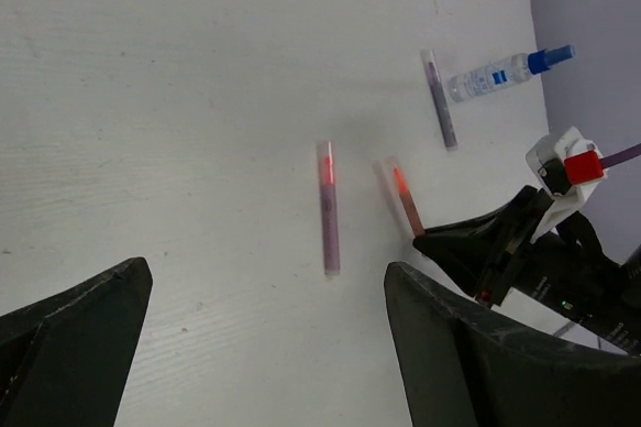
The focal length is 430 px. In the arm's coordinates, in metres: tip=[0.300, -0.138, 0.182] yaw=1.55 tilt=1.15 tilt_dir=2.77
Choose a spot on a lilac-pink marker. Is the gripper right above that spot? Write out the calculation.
Lilac-pink marker: pixel (327, 178)
Where the gripper would land: (120, 274)
Error right in the picture ≈ 0.172 m
Error up in the picture ≈ 0.087 m
Picture right, in the arm's axes = (cos(yaw), sin(yaw)) = (cos(1.55), sin(1.55)) = (0.021, 1.000)
Picture up, in the arm's axes = (-sin(yaw), cos(yaw)) = (-1.000, 0.021)
Move = error right × picture right + error up × picture up = 0.172 × (0.021, 1.000) + 0.087 × (-1.000, 0.021) = (-0.083, 0.174) m
Goal = tip + move = (0.300, -0.138) + (-0.083, 0.174) = (0.217, 0.036) m
Length of the move = √((-0.083)² + 0.174²) = 0.193 m
Lined up (within 0.02 m)? 0.193 ≥ 0.02, so no
